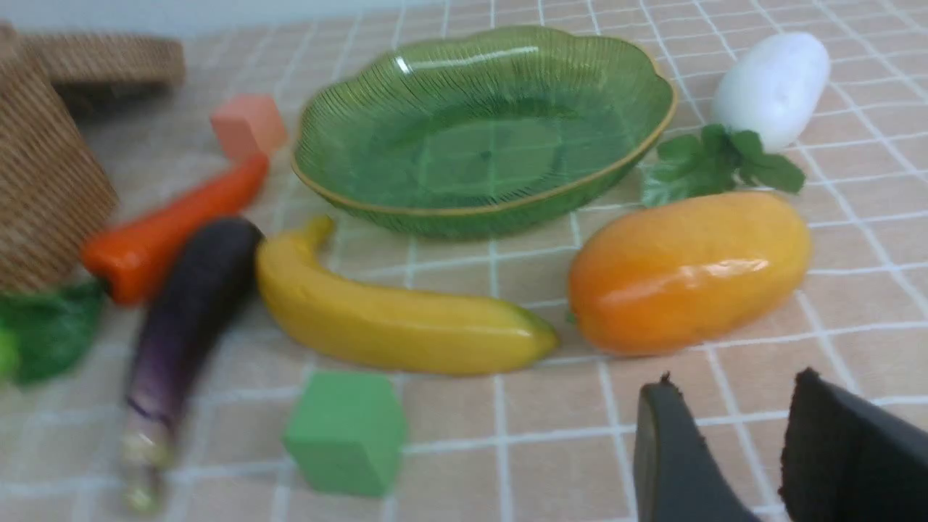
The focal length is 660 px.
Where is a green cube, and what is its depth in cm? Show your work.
Location: (346, 426)
Edges: (339, 493), (350, 373)
Size in the image = √((350 - 339)² + (493 - 373)²) = 121 px
True size ≈ 4.9 cm
Distance from the camera = focal length × true size / size in the image = 660 × 4.9 / 121 = 26.7 cm
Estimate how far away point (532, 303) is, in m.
0.339
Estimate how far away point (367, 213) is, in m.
0.373
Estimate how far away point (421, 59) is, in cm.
51.5
